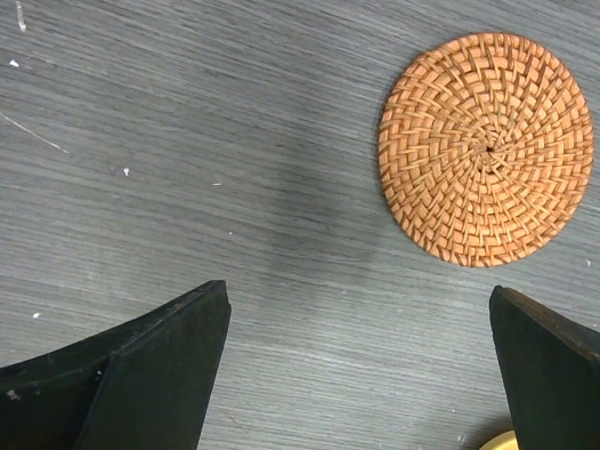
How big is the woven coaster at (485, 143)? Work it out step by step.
Physical span ≈ 10.5 cm
Edge pixels: (485, 33), (485, 265)
Span in the image = 265 - 33 = 232 px
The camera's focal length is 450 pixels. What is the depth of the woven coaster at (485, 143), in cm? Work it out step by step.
Depth = focal length · physical span / span in the image = 450 · 10.5 / 232 = 20.4 cm
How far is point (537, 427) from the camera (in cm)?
10.9
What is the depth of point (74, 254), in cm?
18.7
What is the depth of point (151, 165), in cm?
18.6
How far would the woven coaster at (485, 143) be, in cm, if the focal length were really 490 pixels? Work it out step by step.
Depth = focal length · physical span / span in the image = 490 · 10.5 / 232 = 22.2 cm
